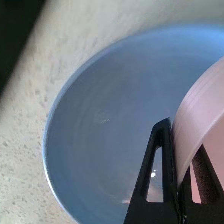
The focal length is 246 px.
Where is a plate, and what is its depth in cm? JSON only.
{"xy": [100, 133], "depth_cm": 19.6}
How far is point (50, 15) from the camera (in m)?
0.157
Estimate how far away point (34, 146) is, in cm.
20.8
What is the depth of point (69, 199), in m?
0.208
